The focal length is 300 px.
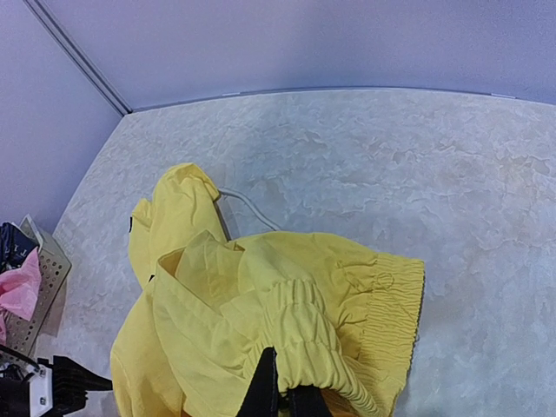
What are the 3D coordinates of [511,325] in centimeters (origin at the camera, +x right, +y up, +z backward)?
(22.8, -11.6, -21.3)

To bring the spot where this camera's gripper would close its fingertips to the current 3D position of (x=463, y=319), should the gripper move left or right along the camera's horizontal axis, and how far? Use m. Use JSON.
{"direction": "right", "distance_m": 0.178}

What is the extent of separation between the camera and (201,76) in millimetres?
567

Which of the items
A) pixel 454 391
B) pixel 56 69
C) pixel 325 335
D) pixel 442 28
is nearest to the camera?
pixel 325 335

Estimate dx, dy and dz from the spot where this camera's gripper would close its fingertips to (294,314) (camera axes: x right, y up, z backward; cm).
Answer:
(0.4, 1.7, -0.2)

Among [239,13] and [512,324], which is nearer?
[512,324]

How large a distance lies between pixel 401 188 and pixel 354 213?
0.065m

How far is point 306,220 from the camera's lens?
1.179 ft

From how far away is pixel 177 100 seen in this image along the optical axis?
0.671 m

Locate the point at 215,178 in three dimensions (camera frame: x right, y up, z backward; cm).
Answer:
(-9.9, 4.5, -45.5)

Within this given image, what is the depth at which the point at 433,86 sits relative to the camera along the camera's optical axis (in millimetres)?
408

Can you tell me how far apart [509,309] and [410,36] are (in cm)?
37.3

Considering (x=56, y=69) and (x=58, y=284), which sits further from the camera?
(x=56, y=69)

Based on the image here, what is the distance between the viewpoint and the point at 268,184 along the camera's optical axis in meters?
0.411

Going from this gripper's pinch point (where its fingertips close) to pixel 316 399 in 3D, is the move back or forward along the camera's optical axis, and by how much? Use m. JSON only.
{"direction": "back", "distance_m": 0.032}

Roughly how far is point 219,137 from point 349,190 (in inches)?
10.42

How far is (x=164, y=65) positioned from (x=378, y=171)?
0.504 m

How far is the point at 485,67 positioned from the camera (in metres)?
0.335

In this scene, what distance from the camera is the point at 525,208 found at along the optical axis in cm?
26.1

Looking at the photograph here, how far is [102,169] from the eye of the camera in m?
0.625

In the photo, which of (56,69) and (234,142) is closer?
(234,142)

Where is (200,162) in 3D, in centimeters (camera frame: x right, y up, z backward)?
(-13.5, 7.8, -49.1)

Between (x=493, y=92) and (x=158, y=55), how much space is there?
64.4cm

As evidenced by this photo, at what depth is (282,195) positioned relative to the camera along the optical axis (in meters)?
0.392

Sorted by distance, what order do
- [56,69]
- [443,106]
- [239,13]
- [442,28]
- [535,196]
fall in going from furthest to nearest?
[56,69]
[239,13]
[443,106]
[442,28]
[535,196]

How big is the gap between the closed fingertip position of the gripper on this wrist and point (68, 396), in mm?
203

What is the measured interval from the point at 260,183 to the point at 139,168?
11.70 inches
